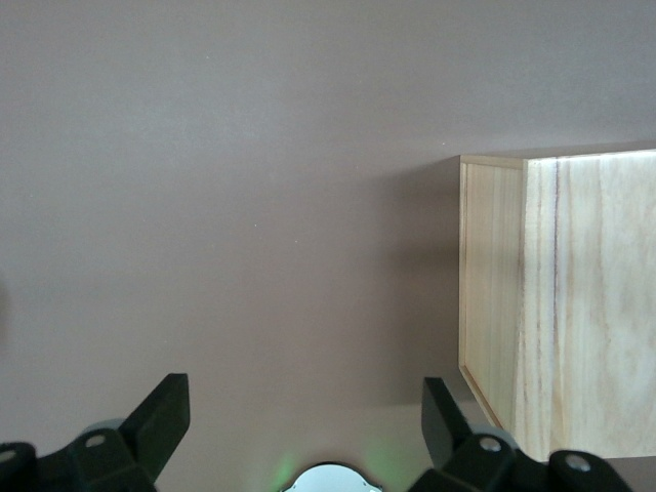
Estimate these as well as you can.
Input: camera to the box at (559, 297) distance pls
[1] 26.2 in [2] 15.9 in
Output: 2
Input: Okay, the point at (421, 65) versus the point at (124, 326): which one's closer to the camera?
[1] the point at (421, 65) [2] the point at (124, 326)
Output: 1
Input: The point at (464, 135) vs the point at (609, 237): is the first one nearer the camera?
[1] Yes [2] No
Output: 2
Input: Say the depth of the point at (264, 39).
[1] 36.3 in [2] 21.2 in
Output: 2
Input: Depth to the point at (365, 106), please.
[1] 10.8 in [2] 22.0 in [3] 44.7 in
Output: 2
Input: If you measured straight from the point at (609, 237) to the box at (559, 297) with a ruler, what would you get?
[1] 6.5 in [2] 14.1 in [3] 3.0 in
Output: 3
